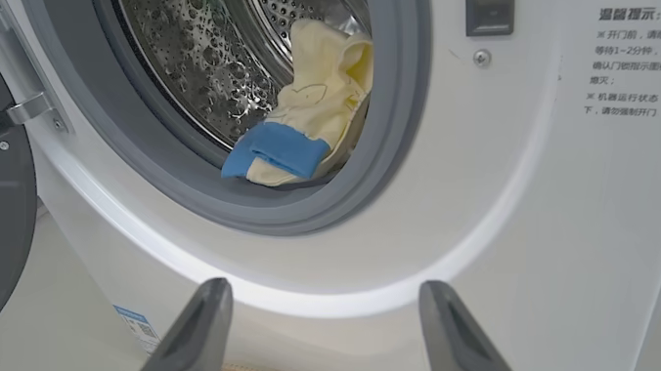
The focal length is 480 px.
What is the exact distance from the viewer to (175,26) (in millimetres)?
581

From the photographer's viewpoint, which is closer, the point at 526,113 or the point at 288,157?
the point at 526,113

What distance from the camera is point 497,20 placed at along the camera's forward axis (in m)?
0.227

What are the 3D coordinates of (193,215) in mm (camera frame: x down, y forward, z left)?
(26, 419, 121)

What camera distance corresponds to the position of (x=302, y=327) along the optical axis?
40.5cm

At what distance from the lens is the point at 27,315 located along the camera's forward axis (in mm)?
787

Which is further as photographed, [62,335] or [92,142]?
[62,335]

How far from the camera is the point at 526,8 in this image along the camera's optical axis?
0.219 meters

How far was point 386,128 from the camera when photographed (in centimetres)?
27.8

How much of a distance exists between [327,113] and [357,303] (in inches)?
5.95

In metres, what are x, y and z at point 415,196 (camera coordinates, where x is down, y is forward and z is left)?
(0.007, 0.301, -0.051)

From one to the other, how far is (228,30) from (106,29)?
0.835ft

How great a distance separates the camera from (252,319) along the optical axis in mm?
434

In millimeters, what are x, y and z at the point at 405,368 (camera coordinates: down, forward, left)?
(146, 376, -59)

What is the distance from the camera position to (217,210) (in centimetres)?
39.5

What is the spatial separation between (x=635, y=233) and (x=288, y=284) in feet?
0.847

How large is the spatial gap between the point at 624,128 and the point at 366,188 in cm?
14.3

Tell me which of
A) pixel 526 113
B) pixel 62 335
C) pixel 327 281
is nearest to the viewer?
pixel 526 113

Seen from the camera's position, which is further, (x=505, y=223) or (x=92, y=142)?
(x=92, y=142)

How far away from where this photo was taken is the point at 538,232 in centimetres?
25.5

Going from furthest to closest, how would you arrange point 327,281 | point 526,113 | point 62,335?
point 62,335, point 327,281, point 526,113

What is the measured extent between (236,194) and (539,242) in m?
0.236

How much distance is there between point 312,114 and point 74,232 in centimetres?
30.0
